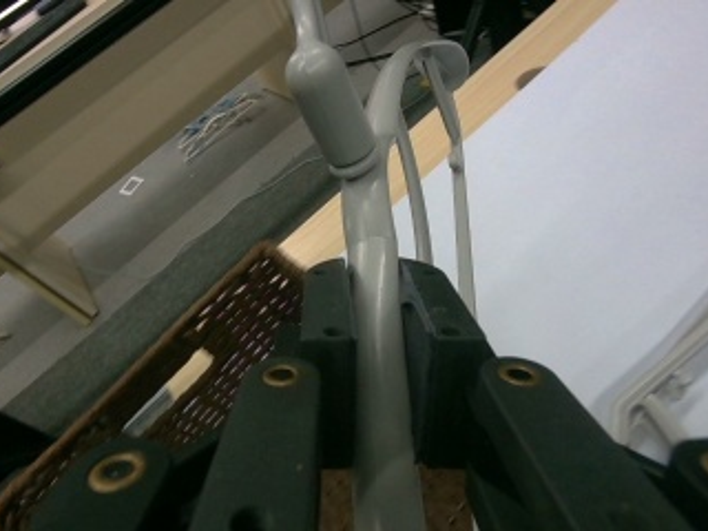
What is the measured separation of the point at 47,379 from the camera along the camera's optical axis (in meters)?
1.543

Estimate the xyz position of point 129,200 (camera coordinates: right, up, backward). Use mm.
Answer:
(-993, 289, -2076)

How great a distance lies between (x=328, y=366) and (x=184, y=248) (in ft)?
5.677

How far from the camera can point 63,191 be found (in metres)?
1.437

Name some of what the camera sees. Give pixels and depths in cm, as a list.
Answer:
- grey bar (372, 332): 9.5 cm

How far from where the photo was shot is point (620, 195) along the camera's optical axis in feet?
1.372

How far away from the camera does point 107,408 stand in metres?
0.318

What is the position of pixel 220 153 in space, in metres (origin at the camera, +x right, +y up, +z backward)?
(-0.566, 0.472, -2.007)

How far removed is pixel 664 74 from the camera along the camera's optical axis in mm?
481

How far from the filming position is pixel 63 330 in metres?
1.669

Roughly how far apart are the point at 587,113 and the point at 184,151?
197.1 centimetres

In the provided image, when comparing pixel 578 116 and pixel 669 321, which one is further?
pixel 578 116

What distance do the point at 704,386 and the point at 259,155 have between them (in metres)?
1.755

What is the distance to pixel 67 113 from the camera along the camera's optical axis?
52.89 inches

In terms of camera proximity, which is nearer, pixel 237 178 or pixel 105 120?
pixel 105 120

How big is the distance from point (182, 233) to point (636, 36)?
1562mm

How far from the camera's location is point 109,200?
2149 millimetres

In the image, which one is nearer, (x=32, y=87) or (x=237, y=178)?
(x=32, y=87)
